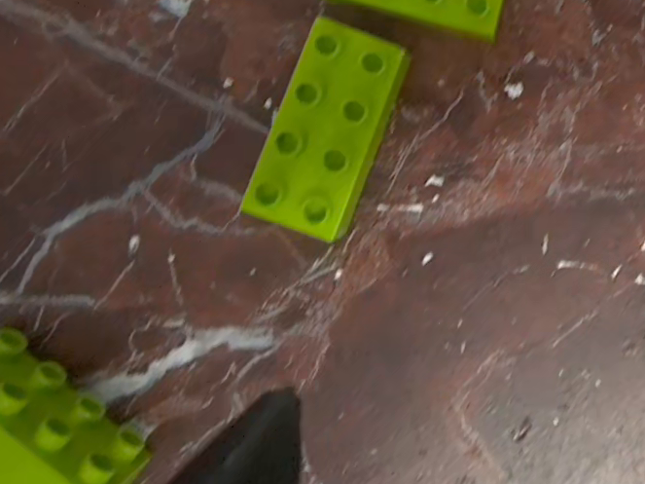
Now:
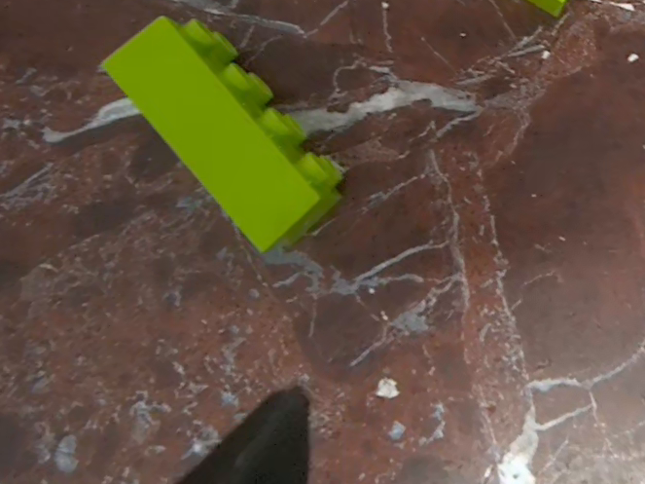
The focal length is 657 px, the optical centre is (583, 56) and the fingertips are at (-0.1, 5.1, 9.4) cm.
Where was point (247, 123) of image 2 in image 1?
[17, 448]
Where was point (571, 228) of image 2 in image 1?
[381, 439]
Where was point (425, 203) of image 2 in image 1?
[234, 445]
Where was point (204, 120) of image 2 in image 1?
out of view
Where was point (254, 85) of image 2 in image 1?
[30, 396]
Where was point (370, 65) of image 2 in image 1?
[163, 322]
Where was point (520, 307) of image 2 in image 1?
out of view
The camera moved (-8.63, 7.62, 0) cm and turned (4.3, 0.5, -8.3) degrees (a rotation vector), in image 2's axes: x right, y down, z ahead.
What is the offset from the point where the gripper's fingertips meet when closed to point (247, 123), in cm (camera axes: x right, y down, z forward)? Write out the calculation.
Match in image 1: (17, 448)
Lens distortion: small
Without the rotation = (17, 448) rotated by (-4.3, -0.5, 8.3) degrees = (-76, 429)
Disparity in x = -76 - 247 = -323 px
Pixels from centre = -76 - 583 = -659 px
Depth = (focal length · move right - pixels from centre · move ahead) / disparity = (657 · (-8.63) - (-659) · 0) / (-323) = (-5669.91 - 0) / (-323) = -5669.91 / (-323) = 17.6 cm
Right of the camera = (x - centre x) · depth / focal length = (247 - 583) · 17.6 / 657 = -9.0 cm
Down from the camera = (y - centre y) · depth / focal length = (123 - 56) · 17.6 / 657 = 1.8 cm
Offset = (right, down, depth) - fingertips = (-9.0, 1.8, 17.6) - (-0.1, 5.1, 9.4) = (-8.9, -3.3, 8.2) cm
Between the fingers? no
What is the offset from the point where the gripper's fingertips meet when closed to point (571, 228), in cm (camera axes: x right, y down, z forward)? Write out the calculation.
Match in image 1: (381, 439)
Lens distortion: small
Without the rotation = (381, 439) rotated by (-4.3, -0.5, 8.3) degrees = (305, 473)
Disparity in x = 305 - 571 = -266 px
Pixels from centre = 305 - 583 = -278 px
Depth = (focal length · move right - pixels from centre · move ahead) / disparity = (657 · (-8.63) - (-278) · 0) / (-266) = (-5669.91 - 0) / (-266) = -5669.91 / (-266) = 21.3 cm
Right of the camera ≈ -0.4 cm
Down from the camera ≈ 5.2 cm
Offset = (right, down, depth) - fingertips = (-0.4, 5.2, 21.3) - (-0.1, 5.1, 9.4) = (-0.3, 0.1, 11.9) cm
Between the fingers? no
